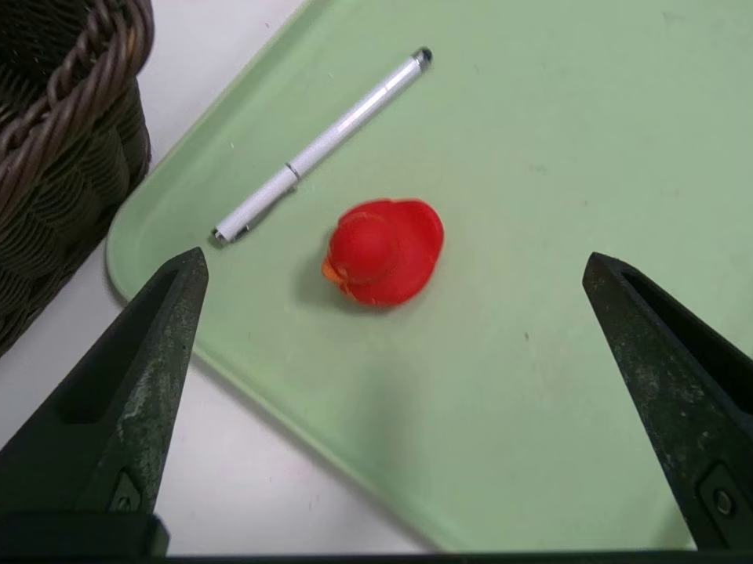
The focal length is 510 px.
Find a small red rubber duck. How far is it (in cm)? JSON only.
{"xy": [385, 251], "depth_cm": 19.1}
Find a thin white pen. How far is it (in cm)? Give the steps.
Location: (324, 145)
Opposite edges: (217, 241), (430, 51)
Span in pixels = √((430 − 217)² + (241 − 51)²) = 285 px
Real span ≈ 14.0 cm
Depth = focal length × real span ÷ span in pixels = 510 × 14.0 ÷ 285 = 25.1 cm
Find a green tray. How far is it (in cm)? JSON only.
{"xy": [563, 157], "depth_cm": 23.4}
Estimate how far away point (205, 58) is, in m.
0.27
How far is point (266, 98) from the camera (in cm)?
25.5
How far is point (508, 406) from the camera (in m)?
0.20
